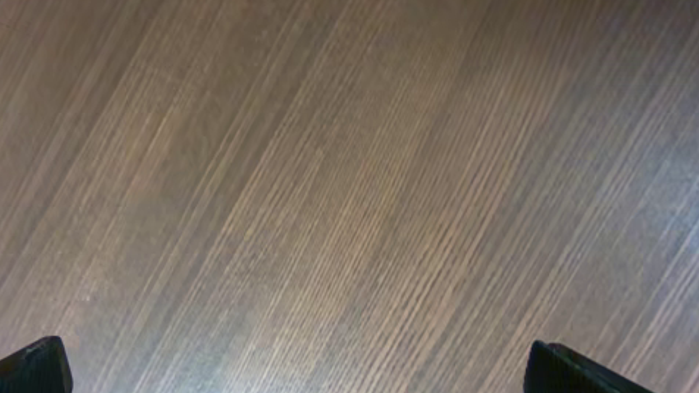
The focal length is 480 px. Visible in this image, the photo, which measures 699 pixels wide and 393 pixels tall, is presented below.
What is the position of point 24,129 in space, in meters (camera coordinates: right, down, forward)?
(-0.238, -0.049, 0.327)

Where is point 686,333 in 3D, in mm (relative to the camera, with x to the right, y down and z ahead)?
(164, 67, 247)

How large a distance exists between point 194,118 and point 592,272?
249 mm

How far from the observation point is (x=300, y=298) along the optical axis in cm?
28.2

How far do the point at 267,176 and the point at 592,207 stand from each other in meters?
0.181

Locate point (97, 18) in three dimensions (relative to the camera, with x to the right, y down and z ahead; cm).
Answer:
(-18.1, -12.8, 32.5)

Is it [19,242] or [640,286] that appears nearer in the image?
[640,286]

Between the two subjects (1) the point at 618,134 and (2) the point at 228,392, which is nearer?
(1) the point at 618,134

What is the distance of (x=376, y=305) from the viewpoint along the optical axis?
0.274 m

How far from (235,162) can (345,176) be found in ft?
0.234

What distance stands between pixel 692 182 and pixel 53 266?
0.385 metres

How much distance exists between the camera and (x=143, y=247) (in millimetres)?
303

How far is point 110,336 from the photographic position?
0.301m

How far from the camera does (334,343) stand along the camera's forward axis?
0.905ft

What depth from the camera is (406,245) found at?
27.4 cm

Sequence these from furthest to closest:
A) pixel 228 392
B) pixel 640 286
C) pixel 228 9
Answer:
pixel 228 9 > pixel 228 392 > pixel 640 286

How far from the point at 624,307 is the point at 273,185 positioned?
0.200m

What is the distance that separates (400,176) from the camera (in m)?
0.278

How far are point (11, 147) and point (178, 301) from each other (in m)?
0.177

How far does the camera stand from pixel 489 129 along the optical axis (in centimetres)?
27.2

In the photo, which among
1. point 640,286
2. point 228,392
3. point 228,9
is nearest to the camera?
point 640,286

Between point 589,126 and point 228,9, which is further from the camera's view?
point 228,9

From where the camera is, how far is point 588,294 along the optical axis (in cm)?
25.6
